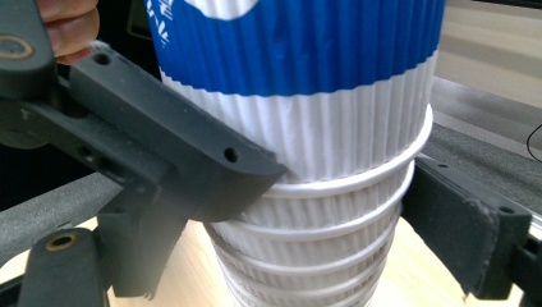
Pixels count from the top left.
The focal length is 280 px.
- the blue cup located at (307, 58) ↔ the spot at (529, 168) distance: 1.654m.
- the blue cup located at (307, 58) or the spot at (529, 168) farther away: The spot at (529, 168).
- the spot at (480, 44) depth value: 1.233m.
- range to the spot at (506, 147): 1.338m.
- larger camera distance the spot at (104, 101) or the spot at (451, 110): The spot at (451, 110).
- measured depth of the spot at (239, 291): 0.094m.
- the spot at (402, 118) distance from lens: 0.059m.
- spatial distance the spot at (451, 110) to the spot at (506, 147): 0.349m.
